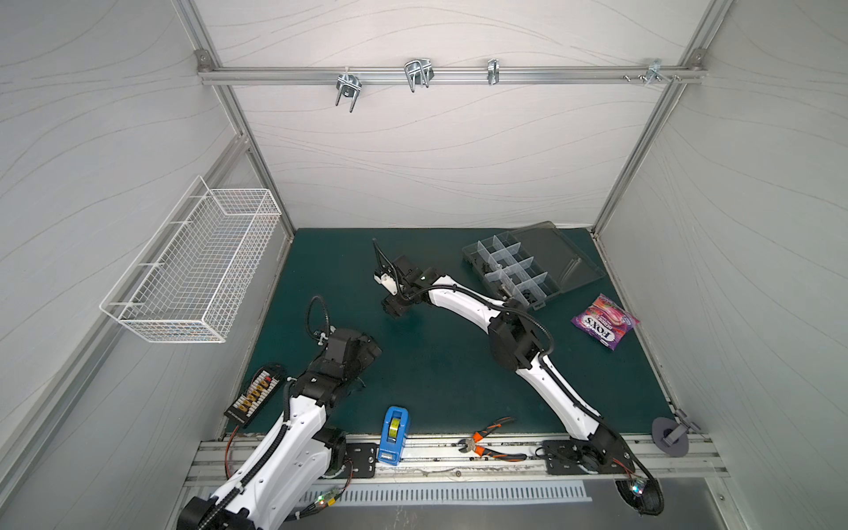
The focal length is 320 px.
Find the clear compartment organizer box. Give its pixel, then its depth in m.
(535, 259), 1.108 m
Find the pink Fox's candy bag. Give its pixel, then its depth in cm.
(607, 322), 96.6 cm
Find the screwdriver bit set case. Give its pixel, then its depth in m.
(266, 378), 0.861 m
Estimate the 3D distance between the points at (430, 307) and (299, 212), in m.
0.734
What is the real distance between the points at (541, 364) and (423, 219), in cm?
75.5
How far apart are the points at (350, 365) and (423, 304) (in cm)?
21.0
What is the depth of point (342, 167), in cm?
105.2
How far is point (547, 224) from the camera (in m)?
1.270
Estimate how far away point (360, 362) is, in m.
0.751
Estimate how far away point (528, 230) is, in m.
1.237
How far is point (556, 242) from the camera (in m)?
1.235
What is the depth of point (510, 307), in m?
0.660
